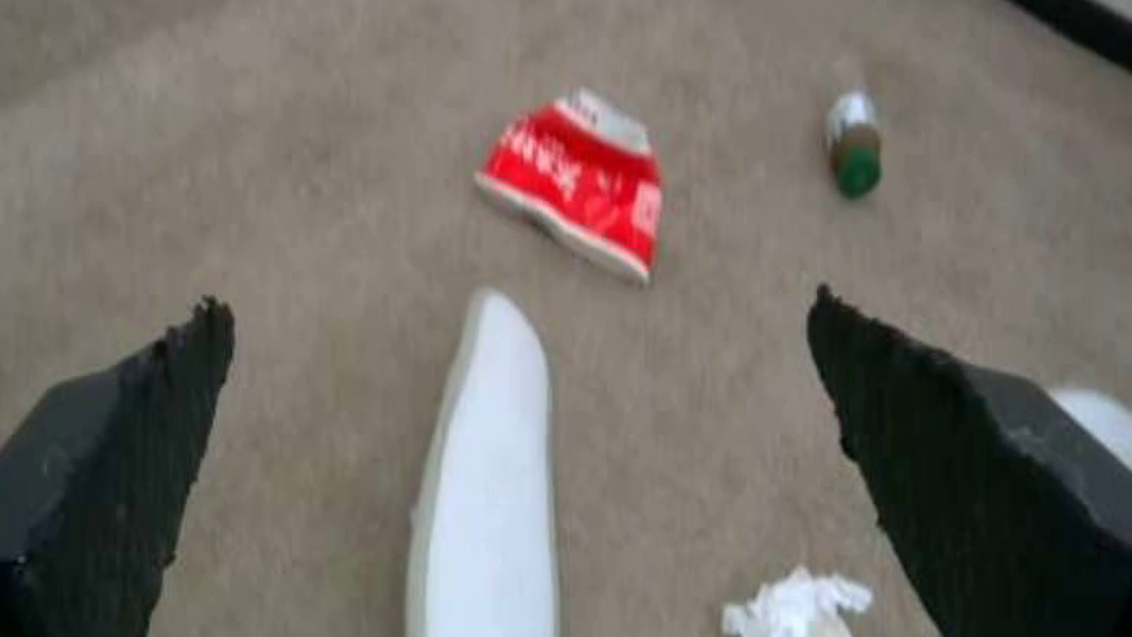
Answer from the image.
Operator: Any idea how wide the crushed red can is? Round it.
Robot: About 6 inches, judging by the image.
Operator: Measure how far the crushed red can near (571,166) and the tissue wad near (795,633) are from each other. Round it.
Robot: Approximately 13 inches.
